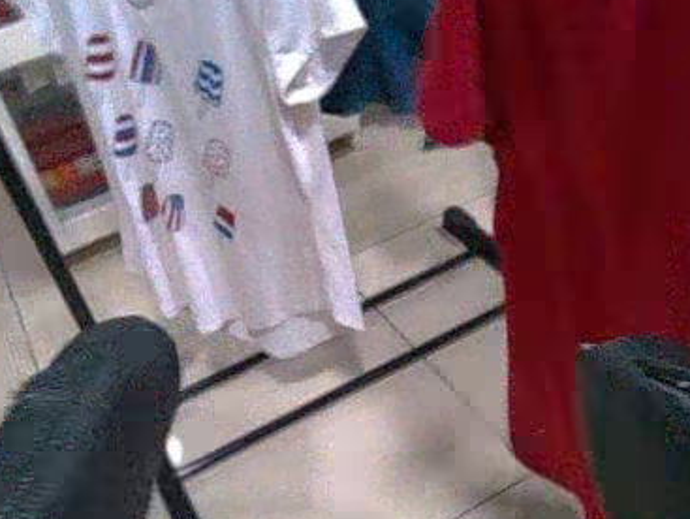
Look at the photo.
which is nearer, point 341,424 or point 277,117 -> point 277,117
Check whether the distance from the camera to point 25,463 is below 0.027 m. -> nope
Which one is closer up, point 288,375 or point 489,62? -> point 489,62
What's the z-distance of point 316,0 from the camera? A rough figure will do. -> 0.69 m
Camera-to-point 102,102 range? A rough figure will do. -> 0.84 m
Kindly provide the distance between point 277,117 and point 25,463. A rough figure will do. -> 0.72 m
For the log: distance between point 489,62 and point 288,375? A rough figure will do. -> 0.75 m
